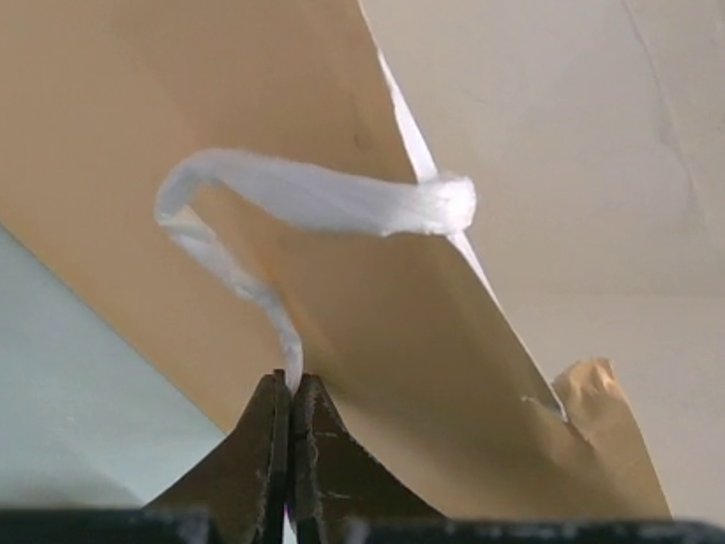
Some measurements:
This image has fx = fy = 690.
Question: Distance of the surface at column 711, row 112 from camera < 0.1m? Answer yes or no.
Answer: No

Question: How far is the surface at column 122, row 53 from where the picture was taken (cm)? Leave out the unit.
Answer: 12.8

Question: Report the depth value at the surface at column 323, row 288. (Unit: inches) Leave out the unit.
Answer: 5.0

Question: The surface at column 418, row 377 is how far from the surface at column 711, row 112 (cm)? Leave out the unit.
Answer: 12.2

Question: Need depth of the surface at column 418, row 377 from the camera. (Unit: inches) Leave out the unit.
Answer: 4.9

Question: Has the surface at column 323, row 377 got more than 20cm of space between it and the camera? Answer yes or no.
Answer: No

